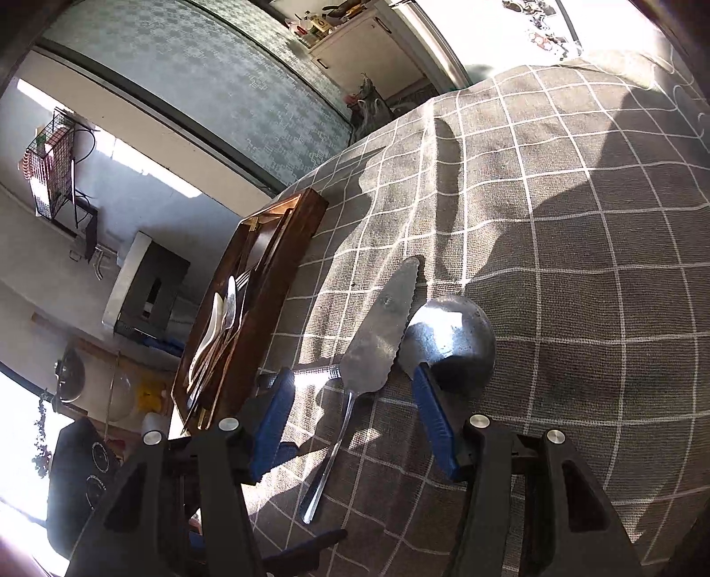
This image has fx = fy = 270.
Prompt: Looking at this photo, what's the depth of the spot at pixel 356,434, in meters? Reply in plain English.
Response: In camera coordinates, the spot at pixel 356,434 has a depth of 0.137 meters.

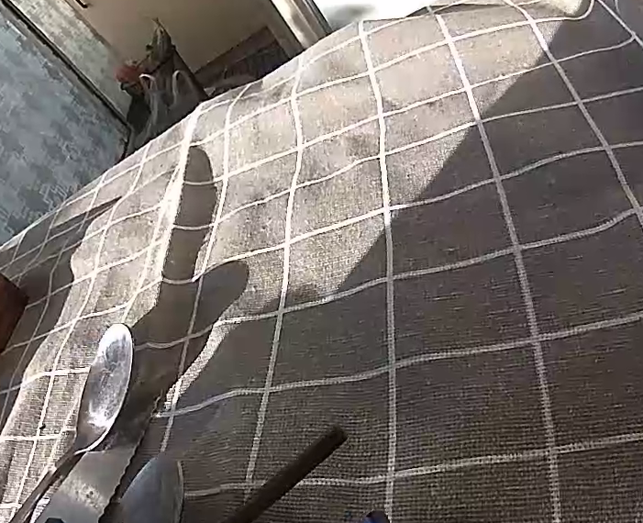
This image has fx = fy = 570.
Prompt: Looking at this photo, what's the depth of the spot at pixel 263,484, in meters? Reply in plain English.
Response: In camera coordinates, the spot at pixel 263,484 has a depth of 0.148 meters.

